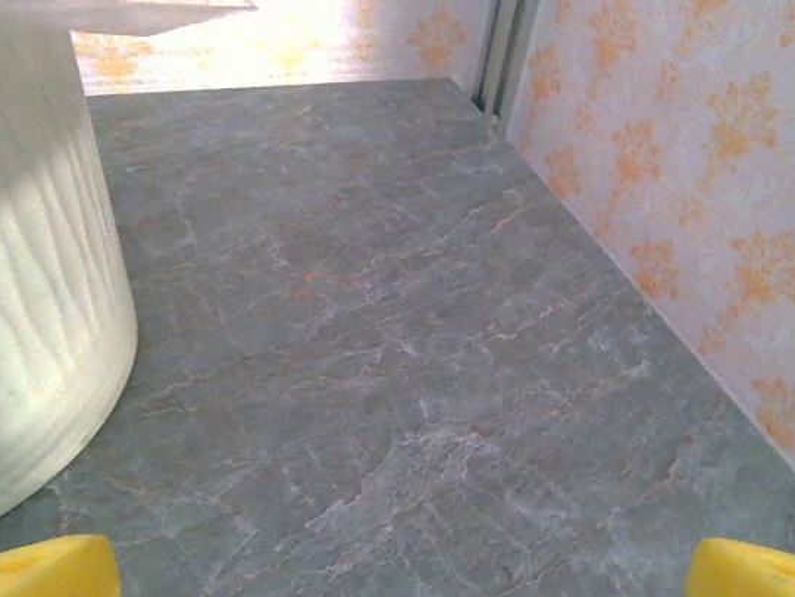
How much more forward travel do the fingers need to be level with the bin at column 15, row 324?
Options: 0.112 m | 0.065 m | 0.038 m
0.112 m
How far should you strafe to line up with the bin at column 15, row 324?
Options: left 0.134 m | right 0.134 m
left 0.134 m
